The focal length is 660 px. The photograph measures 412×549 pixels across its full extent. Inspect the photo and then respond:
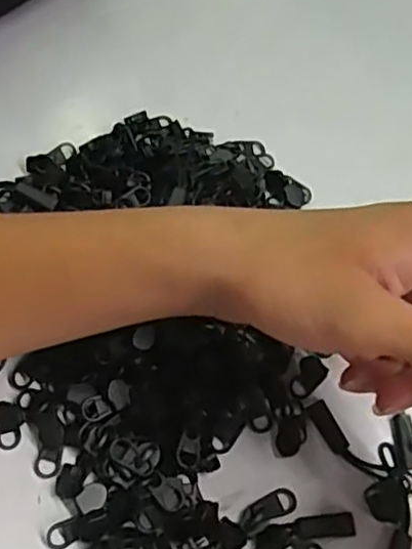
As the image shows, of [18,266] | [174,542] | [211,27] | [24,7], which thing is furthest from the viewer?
[211,27]

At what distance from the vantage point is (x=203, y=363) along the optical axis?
0.303 meters

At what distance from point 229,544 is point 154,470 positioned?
0.043 metres

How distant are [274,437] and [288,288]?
0.113 meters

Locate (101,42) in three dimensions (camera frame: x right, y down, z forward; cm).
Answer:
(-6.7, -15.0, 41.5)

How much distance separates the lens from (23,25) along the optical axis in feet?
1.269

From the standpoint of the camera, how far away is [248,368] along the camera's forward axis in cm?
31.3

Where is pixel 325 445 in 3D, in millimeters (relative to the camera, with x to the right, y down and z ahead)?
(54, 76, 307)

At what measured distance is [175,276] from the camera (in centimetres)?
23.2

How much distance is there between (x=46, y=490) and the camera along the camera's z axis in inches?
11.55

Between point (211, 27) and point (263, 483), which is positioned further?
point (211, 27)

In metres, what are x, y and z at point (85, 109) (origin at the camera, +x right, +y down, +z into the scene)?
(-0.080, -0.110, 0.431)

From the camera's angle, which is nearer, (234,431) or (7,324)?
(7,324)

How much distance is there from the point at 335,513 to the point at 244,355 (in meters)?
0.077

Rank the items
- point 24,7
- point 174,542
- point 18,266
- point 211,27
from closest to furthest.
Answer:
point 18,266, point 174,542, point 24,7, point 211,27

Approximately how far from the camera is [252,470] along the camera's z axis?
30.0 centimetres

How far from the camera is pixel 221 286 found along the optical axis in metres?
0.227

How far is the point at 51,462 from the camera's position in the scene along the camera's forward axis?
297mm

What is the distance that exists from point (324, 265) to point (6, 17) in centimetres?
26.9

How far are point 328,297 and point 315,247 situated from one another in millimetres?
21

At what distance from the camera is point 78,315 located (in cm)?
25.5

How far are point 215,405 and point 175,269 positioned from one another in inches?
3.59

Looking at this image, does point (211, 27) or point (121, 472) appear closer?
point (121, 472)
